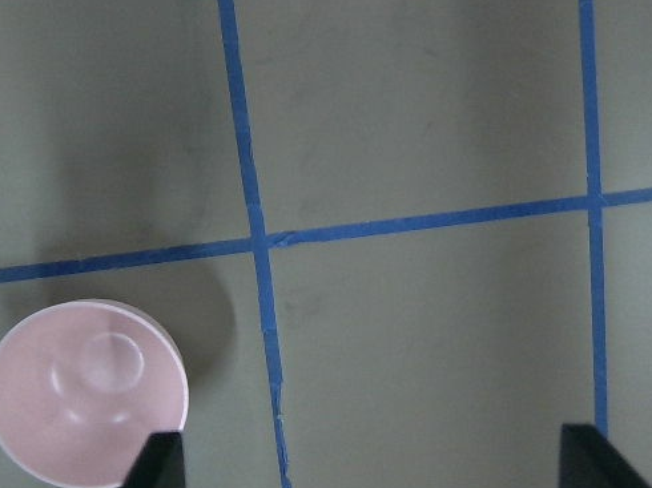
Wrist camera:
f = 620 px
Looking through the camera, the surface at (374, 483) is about 45.7 centimeters away.
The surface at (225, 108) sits 39.7 centimeters from the camera.
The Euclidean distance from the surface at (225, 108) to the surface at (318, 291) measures 13.8 centimeters.
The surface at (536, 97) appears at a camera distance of 41.3 centimeters.
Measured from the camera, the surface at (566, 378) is 45.4 centimeters away.
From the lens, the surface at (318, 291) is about 42.5 centimeters away.
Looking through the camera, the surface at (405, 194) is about 41.8 centimeters away.
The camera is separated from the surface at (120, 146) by 39.6 centimeters.
